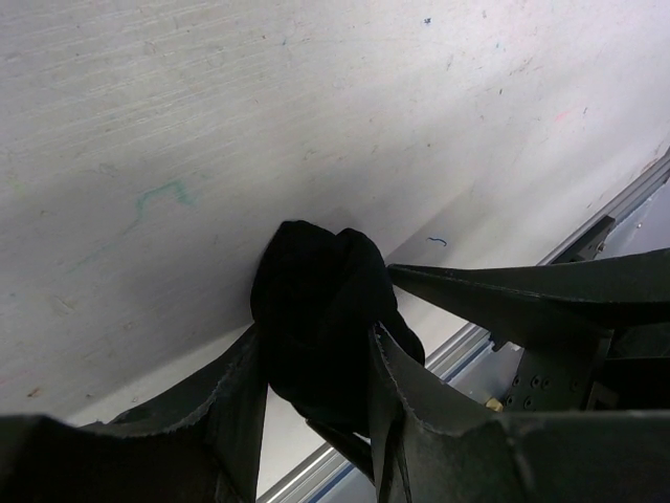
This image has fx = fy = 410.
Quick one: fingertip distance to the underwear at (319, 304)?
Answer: 0.010 meters
